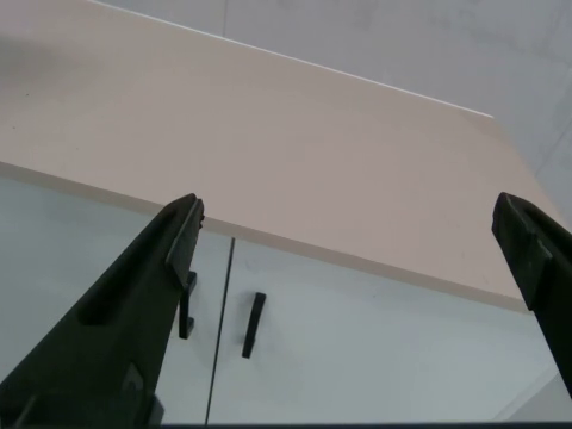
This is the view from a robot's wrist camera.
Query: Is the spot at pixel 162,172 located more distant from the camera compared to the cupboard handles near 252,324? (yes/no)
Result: No.
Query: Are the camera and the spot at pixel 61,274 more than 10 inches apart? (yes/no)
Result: Yes.
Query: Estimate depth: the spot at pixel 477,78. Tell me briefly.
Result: 32.3 inches or so.
